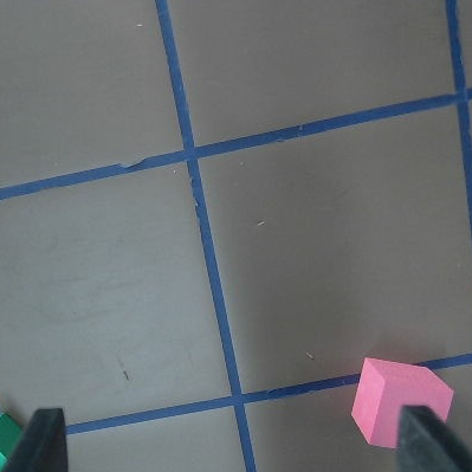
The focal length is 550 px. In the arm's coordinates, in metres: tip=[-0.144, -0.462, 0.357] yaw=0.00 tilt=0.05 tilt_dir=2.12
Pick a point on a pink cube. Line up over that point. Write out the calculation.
Pink cube: at (390, 385)
Spot straight below the gripper: (223, 260)
Offset right in the picture: about 0.139 m
Offset up in the picture: about -0.097 m
Picture right, in the arm's axes = (cos(yaw), sin(yaw)) = (cos(0.00), sin(0.00)) = (1.000, 0.000)
Picture up, in the arm's axes = (-sin(yaw), cos(yaw)) = (0.000, 1.000)
Move = offset right * picture right + offset up * picture up = 0.139 * (1.000, 0.000) + (-0.097) * (0.000, 1.000) = (0.139, -0.097) m
Goal = tip + move = (-0.144, -0.462) + (0.139, -0.097) = (-0.005, -0.559) m
Distance to move = sqrt(0.139^2 + (-0.097)^2) = 0.169 m
Lined up already (within 0.02 m)? 0.169 >= 0.02, so no
